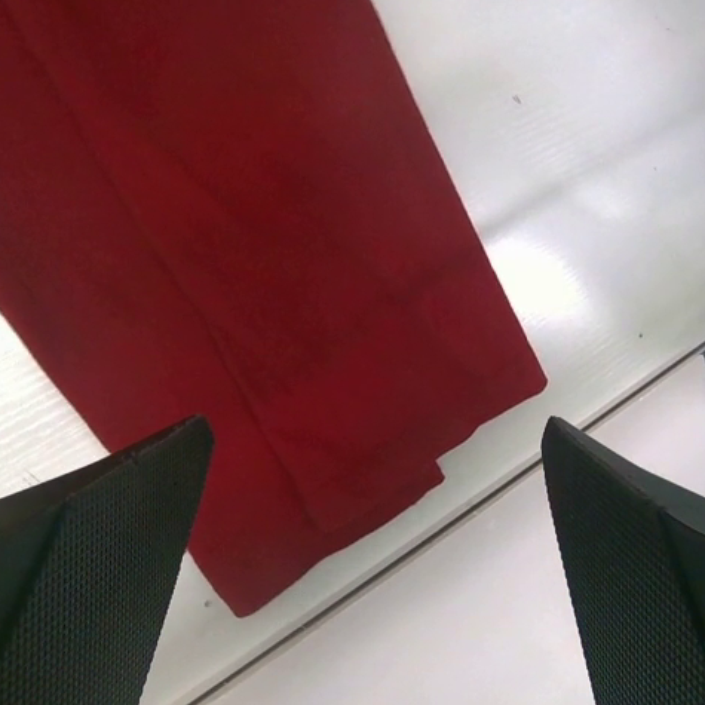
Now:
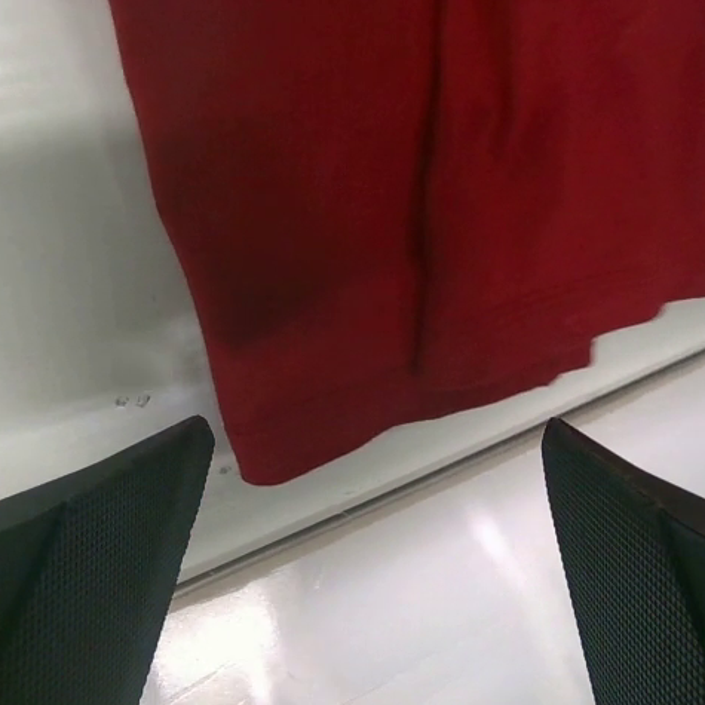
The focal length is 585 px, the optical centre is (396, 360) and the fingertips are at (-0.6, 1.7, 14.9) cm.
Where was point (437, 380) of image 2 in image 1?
[328, 523]
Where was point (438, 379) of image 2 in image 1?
[329, 522]
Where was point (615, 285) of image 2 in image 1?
[423, 429]
